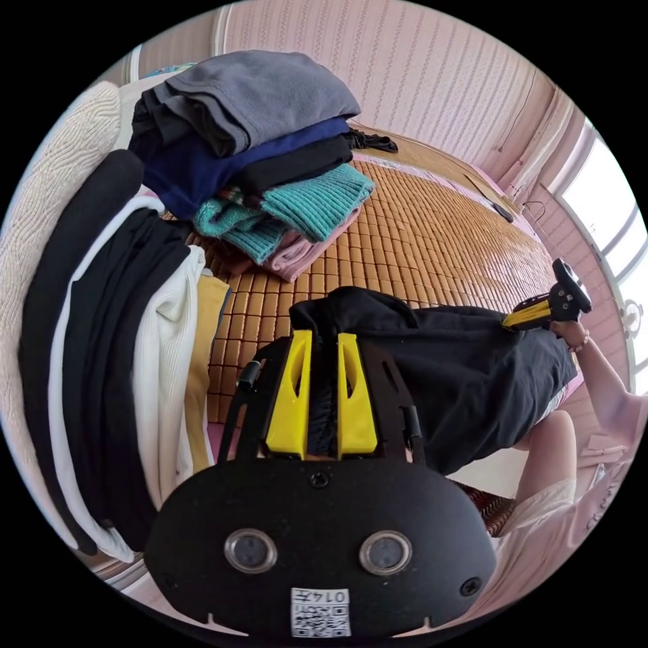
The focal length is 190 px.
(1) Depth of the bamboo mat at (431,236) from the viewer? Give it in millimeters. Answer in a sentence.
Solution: The bamboo mat at (431,236) sits about 408 millimeters away.
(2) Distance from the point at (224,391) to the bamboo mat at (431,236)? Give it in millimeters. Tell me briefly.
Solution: ~549 millimeters
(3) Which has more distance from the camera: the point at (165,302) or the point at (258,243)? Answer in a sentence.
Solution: The point at (258,243) lies farther out.
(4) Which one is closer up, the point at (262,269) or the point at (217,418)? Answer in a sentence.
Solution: The point at (217,418) is the nearer one.
